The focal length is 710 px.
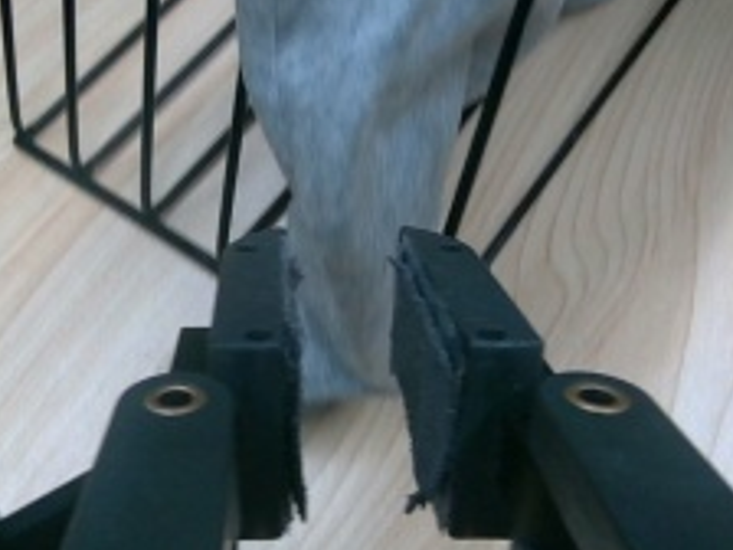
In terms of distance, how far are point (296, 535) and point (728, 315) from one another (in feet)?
0.419

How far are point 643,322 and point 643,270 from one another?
0.054ft

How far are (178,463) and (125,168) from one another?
0.618 ft

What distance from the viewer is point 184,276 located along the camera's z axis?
213 mm

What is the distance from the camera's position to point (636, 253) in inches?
8.26

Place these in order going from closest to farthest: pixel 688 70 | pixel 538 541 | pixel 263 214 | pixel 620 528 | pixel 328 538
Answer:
pixel 620 528, pixel 538 541, pixel 328 538, pixel 263 214, pixel 688 70

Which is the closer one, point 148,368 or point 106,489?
point 106,489

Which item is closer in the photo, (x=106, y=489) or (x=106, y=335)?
(x=106, y=489)

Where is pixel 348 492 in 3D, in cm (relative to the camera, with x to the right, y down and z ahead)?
(-0.5, 5.5, 17.9)

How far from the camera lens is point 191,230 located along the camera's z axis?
22.0 centimetres

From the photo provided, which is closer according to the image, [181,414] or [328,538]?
[181,414]

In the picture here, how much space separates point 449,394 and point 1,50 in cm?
25.9

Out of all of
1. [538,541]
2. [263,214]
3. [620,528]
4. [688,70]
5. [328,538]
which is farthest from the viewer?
[688,70]

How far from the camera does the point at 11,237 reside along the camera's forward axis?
22.2cm

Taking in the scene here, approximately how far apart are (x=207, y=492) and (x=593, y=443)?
0.120 feet

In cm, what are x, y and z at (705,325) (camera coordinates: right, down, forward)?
(8.9, 1.4, 19.8)

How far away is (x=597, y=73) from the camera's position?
0.799 feet

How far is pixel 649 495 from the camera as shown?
0.206ft

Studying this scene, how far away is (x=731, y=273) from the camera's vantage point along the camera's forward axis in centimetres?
20.5

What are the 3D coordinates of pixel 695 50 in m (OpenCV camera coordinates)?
(0.106, -0.073, 0.246)

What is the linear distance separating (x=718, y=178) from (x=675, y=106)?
1.15 inches

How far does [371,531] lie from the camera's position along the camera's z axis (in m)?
0.174

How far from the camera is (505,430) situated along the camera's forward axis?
8.4 cm
